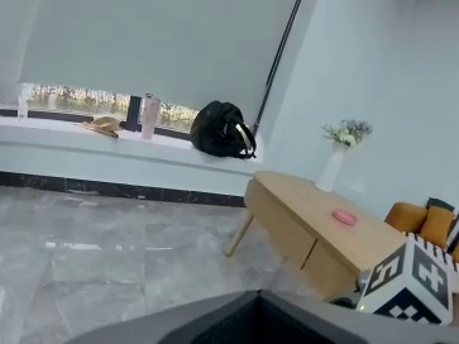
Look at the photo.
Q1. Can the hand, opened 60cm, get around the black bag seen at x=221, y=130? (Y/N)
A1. Y

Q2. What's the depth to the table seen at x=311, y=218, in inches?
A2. Around 19.7in

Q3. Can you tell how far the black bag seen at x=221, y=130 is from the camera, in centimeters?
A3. Around 106.2cm

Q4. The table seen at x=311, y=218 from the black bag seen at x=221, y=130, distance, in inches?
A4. Around 31.3in

